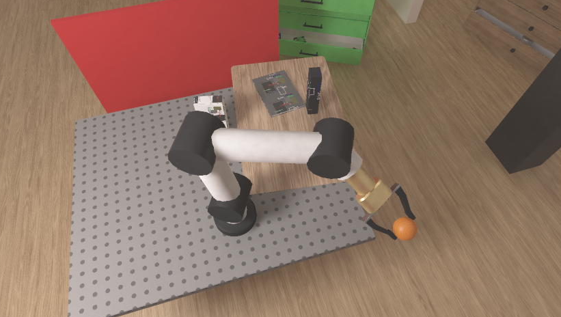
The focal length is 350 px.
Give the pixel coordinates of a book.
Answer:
(278, 93)

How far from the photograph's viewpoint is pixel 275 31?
5.428 ft

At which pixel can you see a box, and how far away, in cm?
(313, 90), 121.2 cm

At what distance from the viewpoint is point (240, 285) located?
158.3 centimetres

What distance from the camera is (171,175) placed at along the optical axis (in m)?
1.176

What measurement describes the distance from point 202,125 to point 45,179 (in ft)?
5.235

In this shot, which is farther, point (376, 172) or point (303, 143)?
point (376, 172)

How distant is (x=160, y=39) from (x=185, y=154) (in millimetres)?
995

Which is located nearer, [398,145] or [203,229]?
[203,229]

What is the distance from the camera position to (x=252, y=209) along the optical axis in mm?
1067

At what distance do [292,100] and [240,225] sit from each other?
1.796 ft

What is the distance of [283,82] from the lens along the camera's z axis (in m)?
1.398

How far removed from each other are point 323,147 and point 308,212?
0.377 metres

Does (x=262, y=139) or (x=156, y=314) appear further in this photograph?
(x=156, y=314)

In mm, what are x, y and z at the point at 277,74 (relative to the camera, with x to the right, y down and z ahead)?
(-14, -342, 1424)

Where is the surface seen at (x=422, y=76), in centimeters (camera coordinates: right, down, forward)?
(93.0, -53.5, 230.5)

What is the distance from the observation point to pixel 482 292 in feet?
5.124

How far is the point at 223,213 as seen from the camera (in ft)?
3.109

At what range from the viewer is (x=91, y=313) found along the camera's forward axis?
3.083ft
